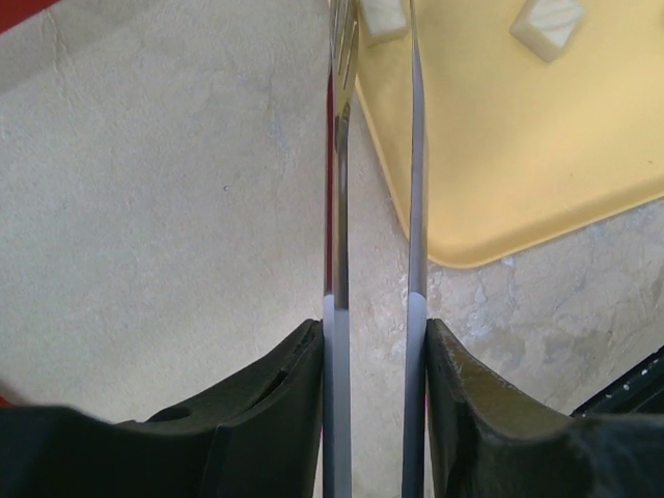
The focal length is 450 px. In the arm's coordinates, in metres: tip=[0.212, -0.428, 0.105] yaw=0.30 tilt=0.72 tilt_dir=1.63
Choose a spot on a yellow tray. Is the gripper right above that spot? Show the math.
Yellow tray: at (565, 139)
Spot straight below the gripper: (349, 277)
Error right in the picture ≈ 0.118 m
Error up in the picture ≈ 0.074 m
Picture right, in the arm's axes = (cos(yaw), sin(yaw)) = (cos(0.30), sin(0.30)) = (0.955, 0.296)
Picture up, in the arm's axes = (-sin(yaw), cos(yaw)) = (-0.296, 0.955)
Move = error right × picture right + error up × picture up = 0.118 × (0.955, 0.296) + 0.074 × (-0.296, 0.955) = (0.091, 0.106) m
Target = tip + move = (0.212, -0.428) + (0.091, 0.106) = (0.303, -0.322) m
Distance to move = √(0.091² + 0.106²) = 0.140 m
Lined up (within 0.02 m)? 0.140 ≥ 0.02, so no
